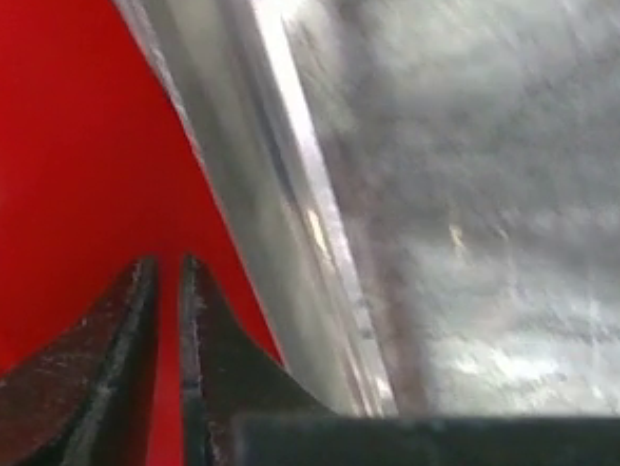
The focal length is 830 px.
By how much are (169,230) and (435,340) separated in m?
0.05

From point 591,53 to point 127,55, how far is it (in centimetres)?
8.3

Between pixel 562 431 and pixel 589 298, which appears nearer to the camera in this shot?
pixel 562 431

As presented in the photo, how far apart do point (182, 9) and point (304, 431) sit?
10.8 cm

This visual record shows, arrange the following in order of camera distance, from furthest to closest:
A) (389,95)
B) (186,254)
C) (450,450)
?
(186,254)
(389,95)
(450,450)

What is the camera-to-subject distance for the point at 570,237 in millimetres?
121

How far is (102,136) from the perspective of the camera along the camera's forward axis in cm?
14.6

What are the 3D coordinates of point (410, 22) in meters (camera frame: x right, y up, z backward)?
(0.013, 0.028, -0.111)

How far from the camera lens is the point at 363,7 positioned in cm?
11.4

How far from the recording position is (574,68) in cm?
10.3

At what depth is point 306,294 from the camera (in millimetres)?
167

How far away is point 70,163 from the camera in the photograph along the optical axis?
0.465 feet

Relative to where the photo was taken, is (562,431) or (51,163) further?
(51,163)

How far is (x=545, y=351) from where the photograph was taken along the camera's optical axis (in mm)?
140

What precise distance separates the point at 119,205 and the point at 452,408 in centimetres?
7.5

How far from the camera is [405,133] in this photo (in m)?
0.12

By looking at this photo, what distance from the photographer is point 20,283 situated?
13.6cm

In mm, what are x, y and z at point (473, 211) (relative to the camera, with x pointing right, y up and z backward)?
(24, 3, -128)

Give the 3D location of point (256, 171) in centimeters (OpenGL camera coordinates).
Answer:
(-1.0, 1.1, -15.0)

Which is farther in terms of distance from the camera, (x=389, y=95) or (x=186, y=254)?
(x=186, y=254)

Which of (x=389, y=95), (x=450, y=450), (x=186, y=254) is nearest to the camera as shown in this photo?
(x=450, y=450)

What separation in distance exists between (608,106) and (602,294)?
32mm

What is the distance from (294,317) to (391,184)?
0.05 meters
